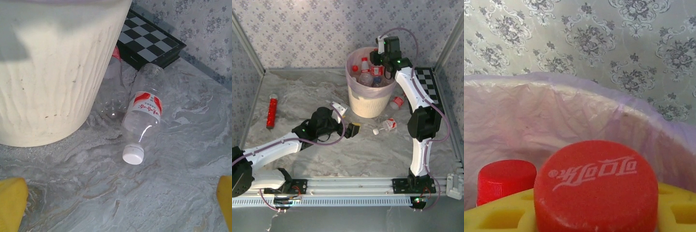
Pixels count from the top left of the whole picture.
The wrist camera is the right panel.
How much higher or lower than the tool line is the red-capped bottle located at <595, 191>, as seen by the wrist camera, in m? 0.027 up
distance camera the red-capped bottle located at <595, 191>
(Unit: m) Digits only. 0.059
